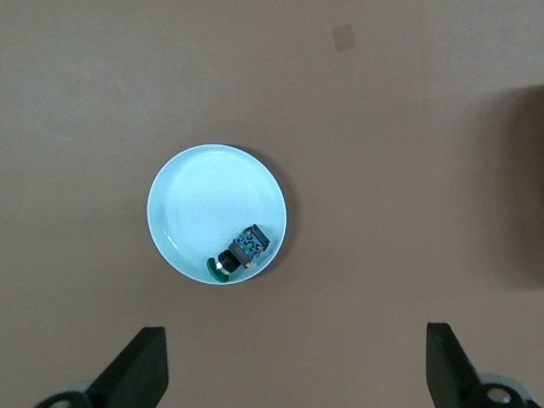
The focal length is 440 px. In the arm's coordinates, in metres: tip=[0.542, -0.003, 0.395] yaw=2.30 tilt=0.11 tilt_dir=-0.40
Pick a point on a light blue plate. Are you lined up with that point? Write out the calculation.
Light blue plate: pixel (214, 190)
Spot straight below the gripper: (349, 172)
Offset right in the picture: about -0.179 m
Offset up in the picture: about -0.022 m
Picture right, in the arm's axes = (cos(yaw), sin(yaw)) = (cos(2.30), sin(2.30)) = (-0.666, 0.746)
Picture up, in the arm's axes = (-sin(yaw), cos(yaw)) = (-0.746, -0.666)
Move = offset right * picture right + offset up * picture up = -0.179 * (-0.666, 0.746) + (-0.022) * (-0.746, -0.666) = (0.136, -0.119) m
Goal = tip + move = (0.542, -0.003) + (0.136, -0.119) = (0.678, -0.122) m
Length of the move = sqrt(0.136^2 + (-0.119)^2) = 0.181 m
Lined up (within 0.02 m)? 0.181 >= 0.02, so no
